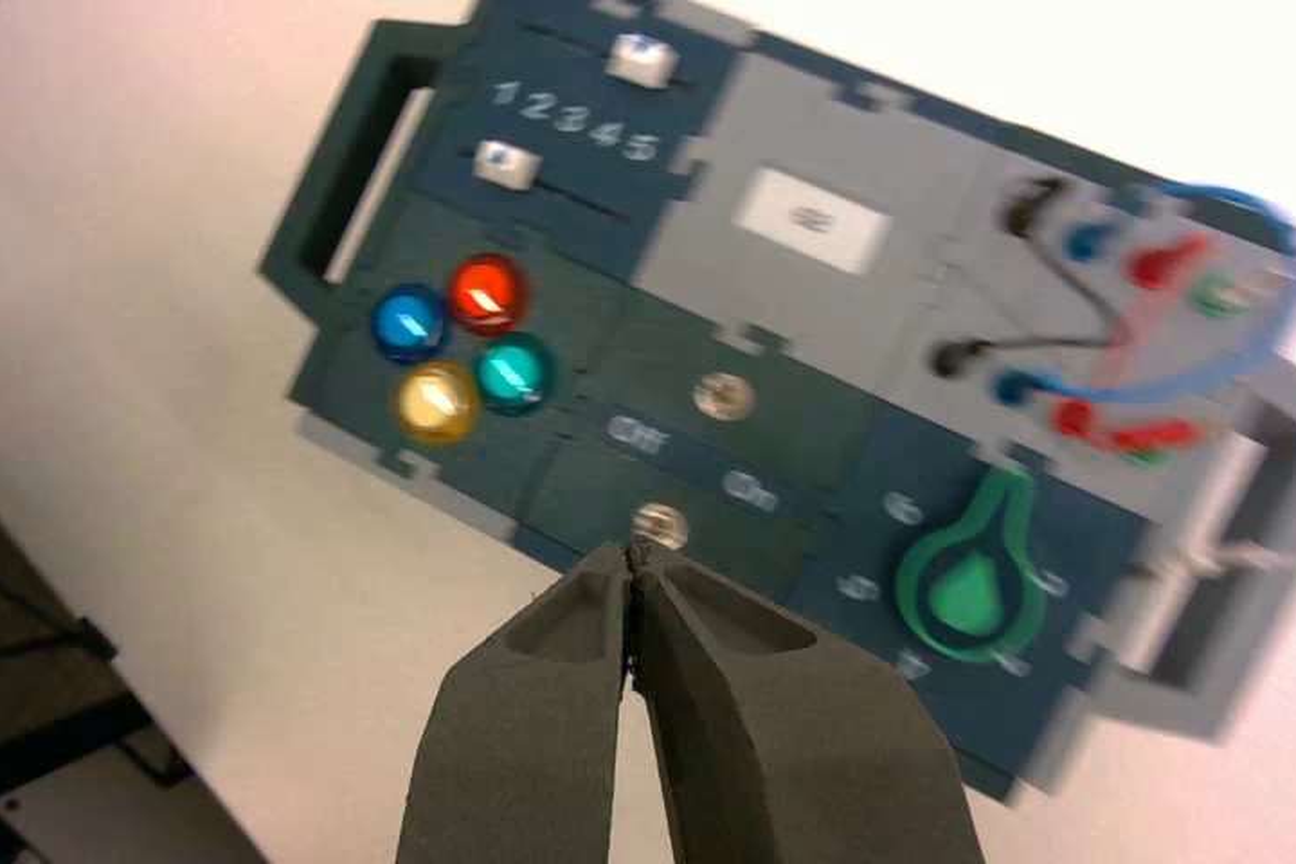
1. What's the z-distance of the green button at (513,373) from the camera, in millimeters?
~289 millimeters
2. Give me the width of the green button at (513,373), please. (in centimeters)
~2.8 centimeters
